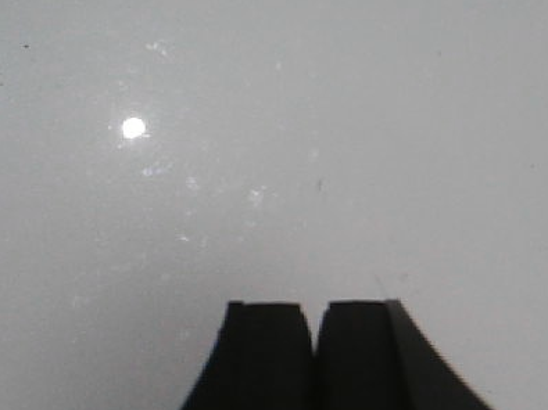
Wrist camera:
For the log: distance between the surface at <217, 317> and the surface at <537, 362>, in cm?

Looks like 14.4 cm.

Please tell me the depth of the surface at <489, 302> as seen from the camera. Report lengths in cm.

Close to 31.3 cm.

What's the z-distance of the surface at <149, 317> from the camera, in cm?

Somewhere near 31.7 cm.

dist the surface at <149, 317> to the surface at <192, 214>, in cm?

Around 5.4 cm, point to point.

